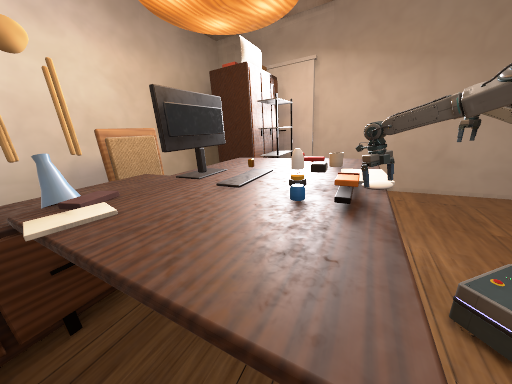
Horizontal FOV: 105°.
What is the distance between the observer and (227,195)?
1.050m

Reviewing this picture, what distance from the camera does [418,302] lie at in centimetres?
36.0

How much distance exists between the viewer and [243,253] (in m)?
0.537

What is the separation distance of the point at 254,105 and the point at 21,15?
2.333 metres

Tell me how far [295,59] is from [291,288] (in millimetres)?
3763

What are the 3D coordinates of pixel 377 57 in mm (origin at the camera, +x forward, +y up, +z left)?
(2835, 1953, -1765)

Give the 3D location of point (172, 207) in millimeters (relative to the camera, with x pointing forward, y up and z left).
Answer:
(923, -73, 395)

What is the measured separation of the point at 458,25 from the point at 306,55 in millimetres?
1867

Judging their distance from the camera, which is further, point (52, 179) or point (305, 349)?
point (52, 179)

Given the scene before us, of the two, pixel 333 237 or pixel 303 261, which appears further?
pixel 333 237

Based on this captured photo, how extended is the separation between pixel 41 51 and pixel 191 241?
8.826 feet

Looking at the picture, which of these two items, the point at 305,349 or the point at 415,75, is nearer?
the point at 305,349

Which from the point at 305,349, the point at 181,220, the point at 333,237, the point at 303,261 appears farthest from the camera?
the point at 181,220

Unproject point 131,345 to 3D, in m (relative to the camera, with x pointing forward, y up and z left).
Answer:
(1.061, -0.835, 0.677)

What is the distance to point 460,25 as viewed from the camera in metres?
2.388

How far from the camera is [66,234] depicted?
2.349 feet

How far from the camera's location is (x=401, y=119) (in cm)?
68.4

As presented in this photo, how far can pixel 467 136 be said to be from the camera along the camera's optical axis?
103.65 inches

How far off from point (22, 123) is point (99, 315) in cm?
191.3

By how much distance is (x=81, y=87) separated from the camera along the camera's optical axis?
214.9cm

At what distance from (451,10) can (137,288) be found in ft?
13.452

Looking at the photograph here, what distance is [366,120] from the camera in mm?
3114

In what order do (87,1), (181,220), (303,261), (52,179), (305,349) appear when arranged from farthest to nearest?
(87,1), (52,179), (181,220), (303,261), (305,349)
